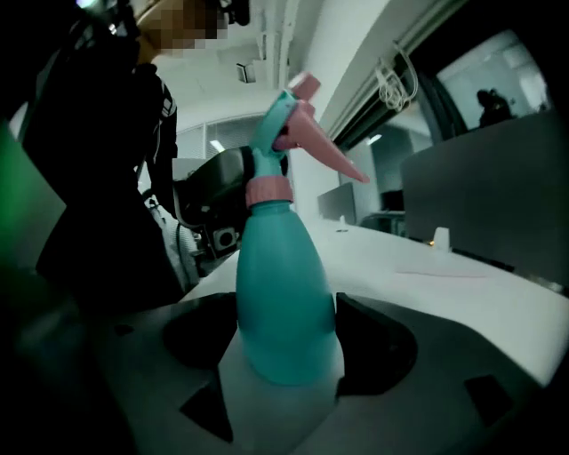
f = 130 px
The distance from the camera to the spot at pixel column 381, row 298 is 14.6 cm.
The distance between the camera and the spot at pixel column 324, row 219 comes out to 124.0 cm.
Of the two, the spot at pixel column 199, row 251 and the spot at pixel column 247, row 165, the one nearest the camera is the spot at pixel column 247, row 165.
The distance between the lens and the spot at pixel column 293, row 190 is 167.4 cm.
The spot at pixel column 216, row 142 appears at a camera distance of 154.2 cm.
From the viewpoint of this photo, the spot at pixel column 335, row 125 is 111.1 cm away.
